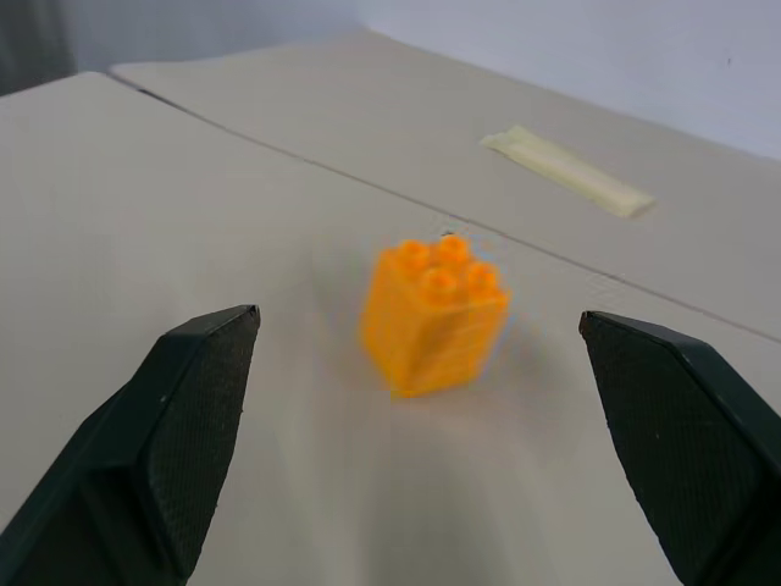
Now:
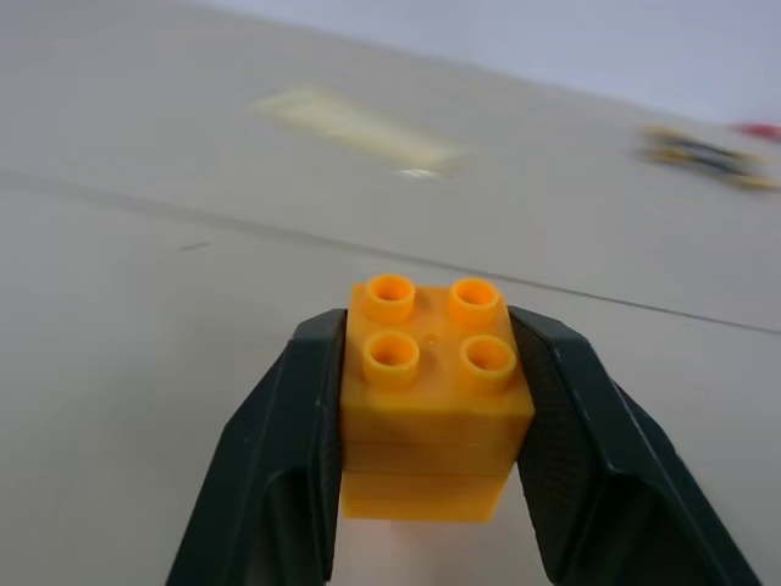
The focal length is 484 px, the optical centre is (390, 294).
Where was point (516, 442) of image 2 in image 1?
on the gripper
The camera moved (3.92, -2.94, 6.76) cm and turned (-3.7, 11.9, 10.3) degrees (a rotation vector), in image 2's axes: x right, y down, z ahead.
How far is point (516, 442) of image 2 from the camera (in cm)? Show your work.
Same point in image 1: it moves with the camera, so can't triangulate
Estimated depth ≈ 7.9 cm
